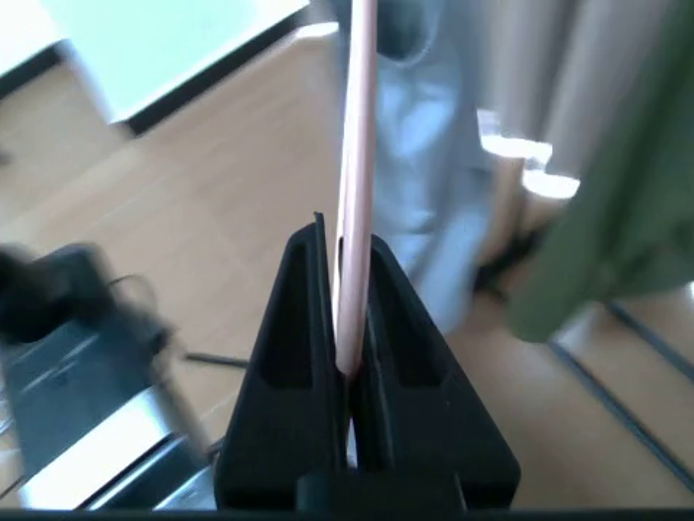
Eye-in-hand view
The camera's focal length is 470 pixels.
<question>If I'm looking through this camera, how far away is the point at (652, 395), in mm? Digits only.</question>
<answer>908</answer>
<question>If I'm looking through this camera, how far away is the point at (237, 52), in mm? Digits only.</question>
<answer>1768</answer>
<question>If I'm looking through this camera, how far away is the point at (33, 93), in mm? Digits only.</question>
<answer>2137</answer>
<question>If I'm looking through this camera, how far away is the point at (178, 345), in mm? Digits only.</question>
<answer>1270</answer>
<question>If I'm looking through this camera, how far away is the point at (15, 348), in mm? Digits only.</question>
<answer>446</answer>
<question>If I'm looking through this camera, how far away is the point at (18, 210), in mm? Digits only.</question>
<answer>1749</answer>
